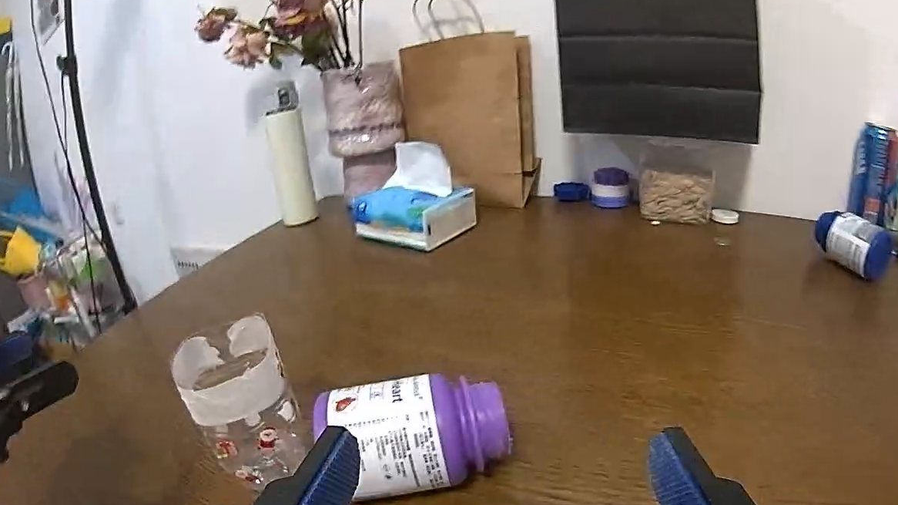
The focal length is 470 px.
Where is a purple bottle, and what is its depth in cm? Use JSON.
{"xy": [410, 435], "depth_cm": 22.6}
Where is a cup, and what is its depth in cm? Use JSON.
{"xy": [235, 397], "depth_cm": 21.7}
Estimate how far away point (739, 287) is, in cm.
45.0
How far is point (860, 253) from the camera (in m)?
0.42
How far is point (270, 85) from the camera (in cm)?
83.8
